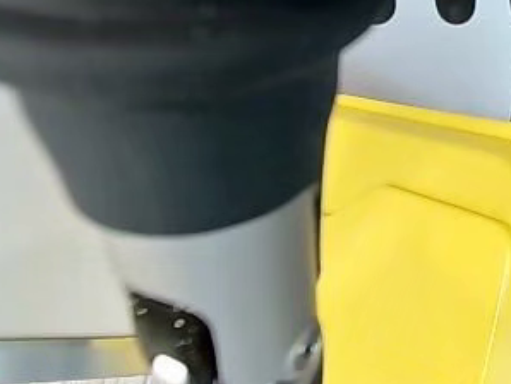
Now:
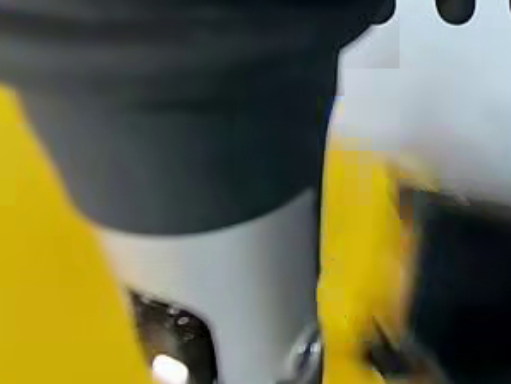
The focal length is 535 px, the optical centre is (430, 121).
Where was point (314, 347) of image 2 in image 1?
on the gripper
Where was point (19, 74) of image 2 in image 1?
on the gripper
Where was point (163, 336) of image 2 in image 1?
on the gripper
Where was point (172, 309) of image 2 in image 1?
on the gripper
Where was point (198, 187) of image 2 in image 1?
on the gripper
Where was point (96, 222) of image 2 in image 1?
on the gripper
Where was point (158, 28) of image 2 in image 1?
on the gripper
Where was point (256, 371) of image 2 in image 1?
on the gripper
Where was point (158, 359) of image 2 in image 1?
on the gripper
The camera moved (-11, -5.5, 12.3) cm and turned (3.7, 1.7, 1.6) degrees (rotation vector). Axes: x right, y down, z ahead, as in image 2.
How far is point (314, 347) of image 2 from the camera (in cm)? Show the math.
Same point in image 1: it moves with the camera, so can't triangulate
Estimated depth ~ 7.8 cm
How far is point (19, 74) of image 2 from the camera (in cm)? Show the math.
Same point in image 1: it moves with the camera, so can't triangulate
Estimated depth ~ 4.6 cm
